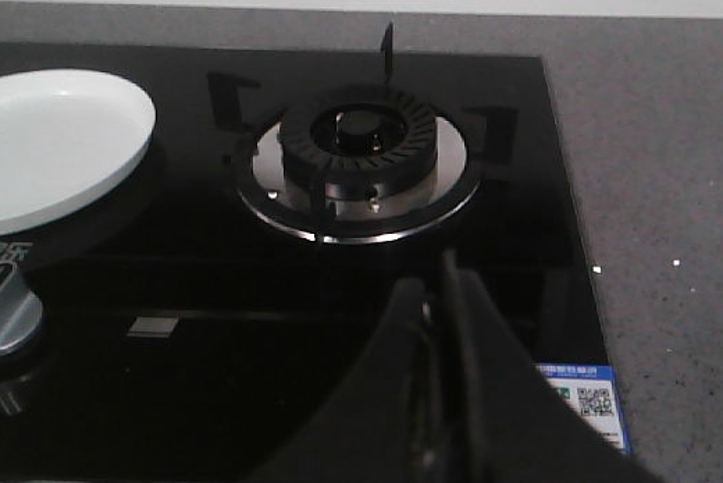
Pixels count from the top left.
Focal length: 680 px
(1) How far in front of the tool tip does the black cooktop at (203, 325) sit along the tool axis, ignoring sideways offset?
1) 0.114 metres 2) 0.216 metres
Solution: 2) 0.216 metres
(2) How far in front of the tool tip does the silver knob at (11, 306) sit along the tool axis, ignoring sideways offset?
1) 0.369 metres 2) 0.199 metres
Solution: 2) 0.199 metres
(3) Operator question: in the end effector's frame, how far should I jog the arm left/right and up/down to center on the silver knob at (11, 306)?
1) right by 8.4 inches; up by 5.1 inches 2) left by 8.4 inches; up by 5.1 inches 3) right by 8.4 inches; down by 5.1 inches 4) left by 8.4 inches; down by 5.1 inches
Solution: 4) left by 8.4 inches; down by 5.1 inches
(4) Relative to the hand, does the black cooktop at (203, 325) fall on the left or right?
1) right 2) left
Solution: 2) left
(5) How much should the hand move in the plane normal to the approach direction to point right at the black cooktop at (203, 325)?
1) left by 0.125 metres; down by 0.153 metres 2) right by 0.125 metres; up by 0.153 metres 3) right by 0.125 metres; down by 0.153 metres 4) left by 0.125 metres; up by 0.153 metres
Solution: 1) left by 0.125 metres; down by 0.153 metres
